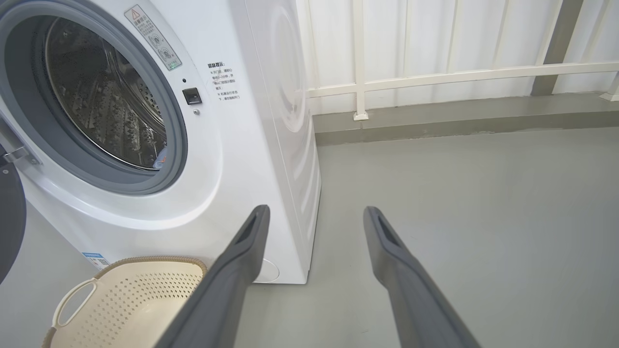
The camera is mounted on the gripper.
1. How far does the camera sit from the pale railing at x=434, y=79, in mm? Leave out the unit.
996
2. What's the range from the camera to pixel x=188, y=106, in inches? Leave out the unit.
13.3
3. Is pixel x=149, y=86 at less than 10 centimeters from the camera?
no
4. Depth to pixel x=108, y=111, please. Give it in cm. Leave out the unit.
56.9
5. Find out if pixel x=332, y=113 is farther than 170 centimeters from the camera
no
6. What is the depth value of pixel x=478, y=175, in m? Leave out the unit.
0.787
